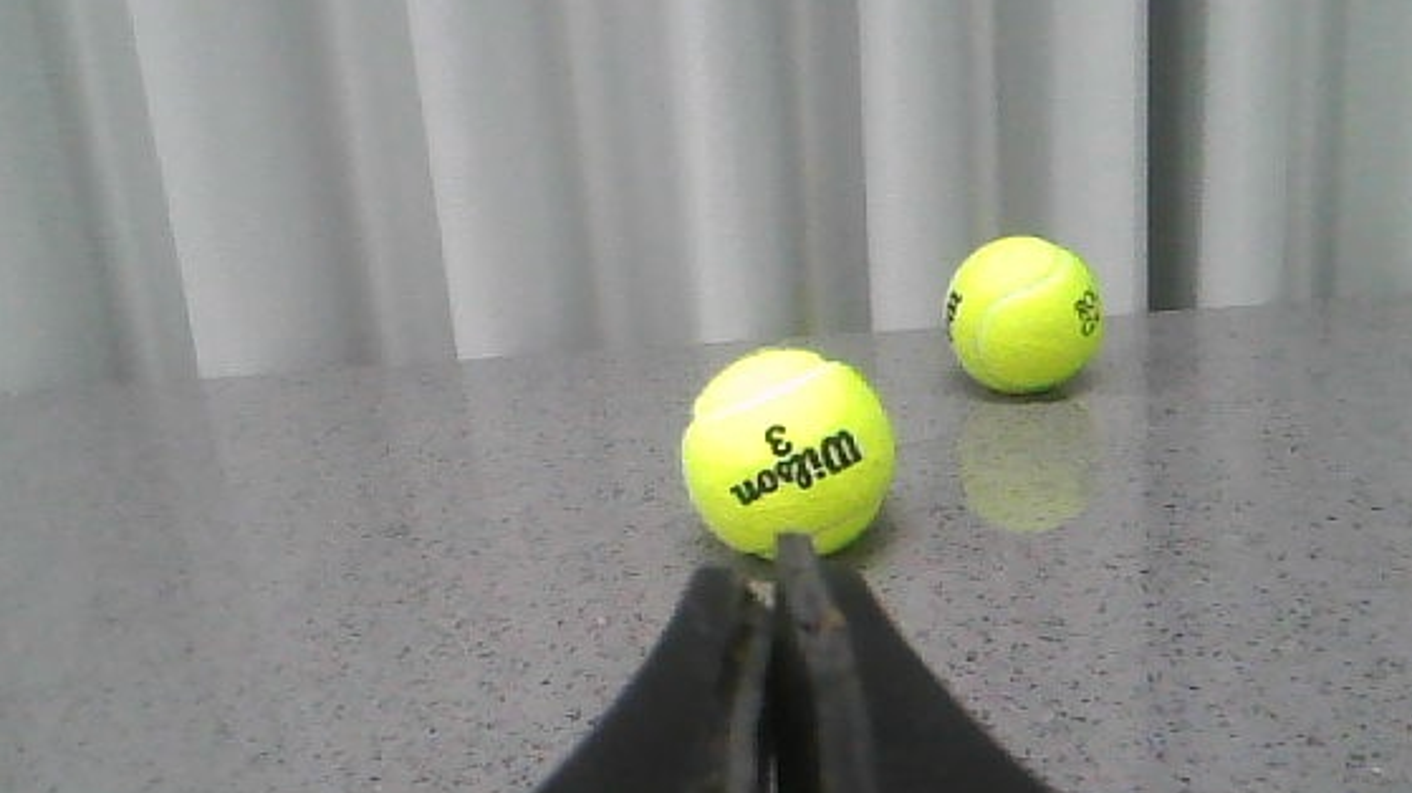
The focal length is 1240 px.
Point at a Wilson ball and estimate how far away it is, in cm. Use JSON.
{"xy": [786, 450], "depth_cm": 37.0}
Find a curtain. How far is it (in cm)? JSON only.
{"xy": [541, 64], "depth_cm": 66.6}
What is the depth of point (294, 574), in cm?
42.8
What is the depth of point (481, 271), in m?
0.681
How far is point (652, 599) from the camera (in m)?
0.385
